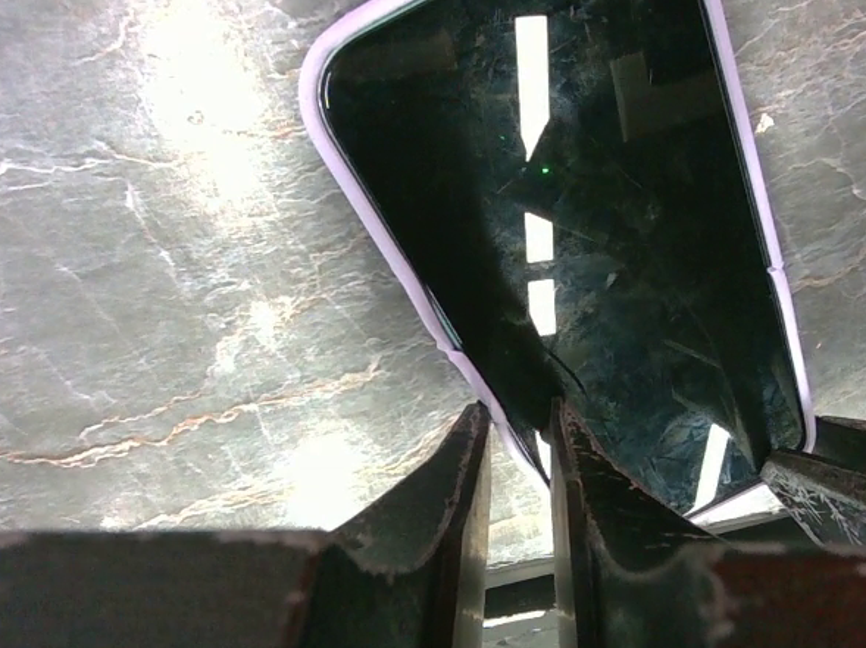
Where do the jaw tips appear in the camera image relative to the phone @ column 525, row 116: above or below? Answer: Below.
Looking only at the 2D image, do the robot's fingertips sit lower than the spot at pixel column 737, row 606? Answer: No.
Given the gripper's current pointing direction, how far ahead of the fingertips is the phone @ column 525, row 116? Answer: Approx. 3.3 cm.
